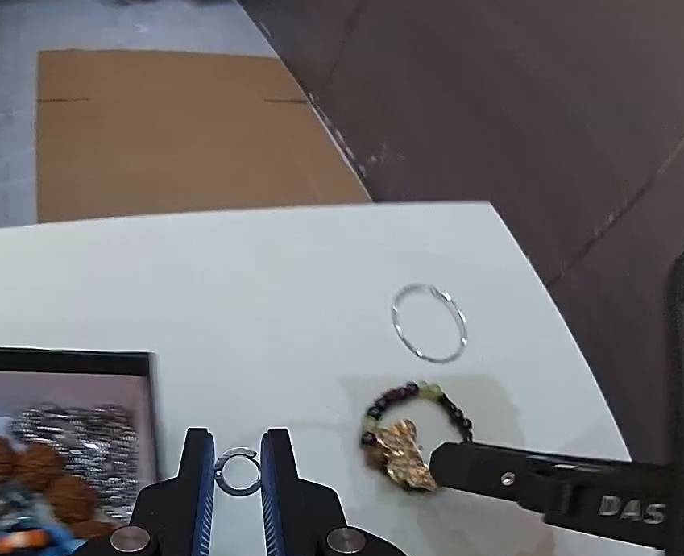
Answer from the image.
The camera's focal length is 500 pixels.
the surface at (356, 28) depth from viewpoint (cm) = 104.9
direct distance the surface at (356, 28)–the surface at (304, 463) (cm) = 106.8
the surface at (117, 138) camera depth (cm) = 89.6
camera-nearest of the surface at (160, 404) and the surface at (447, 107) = surface at (160, 404)
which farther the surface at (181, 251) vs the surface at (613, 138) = surface at (613, 138)
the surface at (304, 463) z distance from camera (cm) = 20.9
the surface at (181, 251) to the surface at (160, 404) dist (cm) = 8.7
